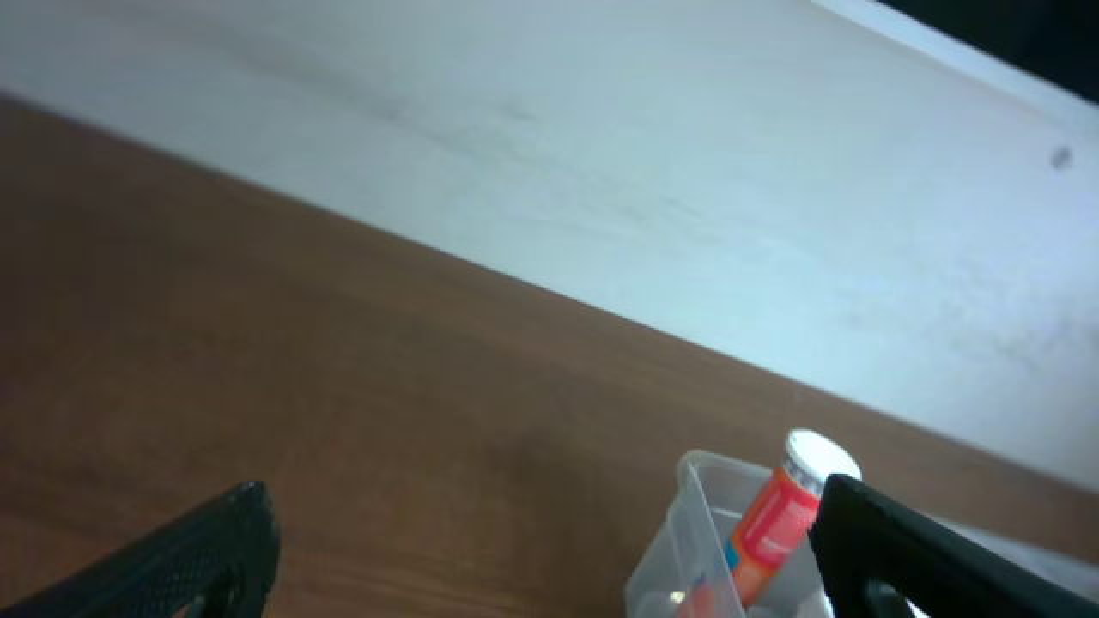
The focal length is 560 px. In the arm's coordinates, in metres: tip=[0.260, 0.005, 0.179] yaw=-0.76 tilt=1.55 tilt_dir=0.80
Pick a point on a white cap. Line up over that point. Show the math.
White cap: pixel (818, 455)
Where the gripper would land: below the image
Gap right in the image: about 0.153 m
Gap up in the image: about 0.126 m
Image right, in the arm's axes = (cos(yaw), sin(yaw)) = (cos(-0.76), sin(-0.76)) = (0.725, -0.689)
Image up, in the arm's axes = (-sin(yaw), cos(yaw)) = (0.689, 0.725)
Move = gap right * image right + gap up * image up = 0.153 * (0.725, -0.689) + 0.126 * (0.689, 0.725) = (0.198, -0.014) m
New position = tip + move = (0.260, 0.005) + (0.198, -0.014) = (0.458, -0.009) m
Distance to move = sqrt(0.198^2 + (-0.014)^2) = 0.198 m
Lined up before the move (within 0.02 m)? 0.198 >= 0.02, so no
